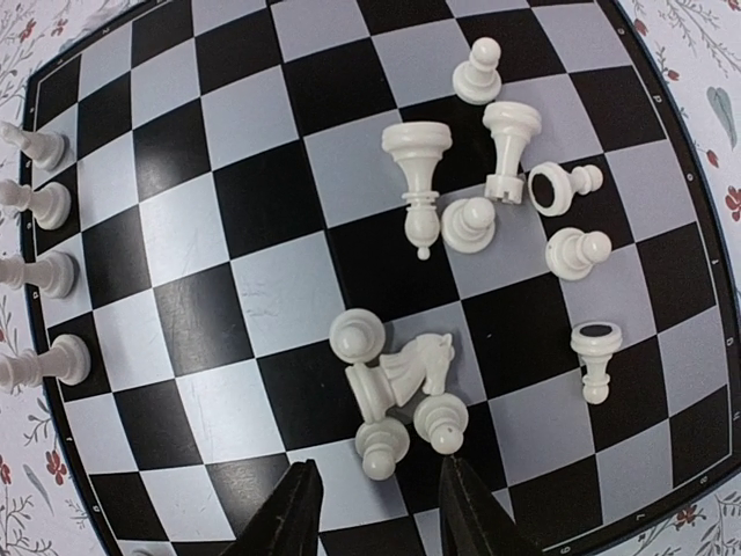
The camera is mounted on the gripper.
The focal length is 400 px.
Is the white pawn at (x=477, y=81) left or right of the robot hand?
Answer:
To grasp the white pawn at (x=477, y=81), the jaws have to slide right.
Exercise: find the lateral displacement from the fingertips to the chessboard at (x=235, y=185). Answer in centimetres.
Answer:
The lateral move that lines the hand up with the chessboard at (x=235, y=185) is 4.5 cm left.
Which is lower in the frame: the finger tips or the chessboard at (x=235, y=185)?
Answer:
The finger tips are lower in the frame.
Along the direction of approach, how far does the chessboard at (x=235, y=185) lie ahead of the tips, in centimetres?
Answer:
The remaining forward travel before the fingers are even with the chessboard at (x=235, y=185) is 6.0 cm.
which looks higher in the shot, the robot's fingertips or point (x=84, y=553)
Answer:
In the shot, the robot's fingertips appear higher than point (x=84, y=553).
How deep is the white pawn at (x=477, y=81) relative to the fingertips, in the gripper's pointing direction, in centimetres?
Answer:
Along the tool axis, the white pawn at (x=477, y=81) sits beyond the tool tip by 6.1 cm.
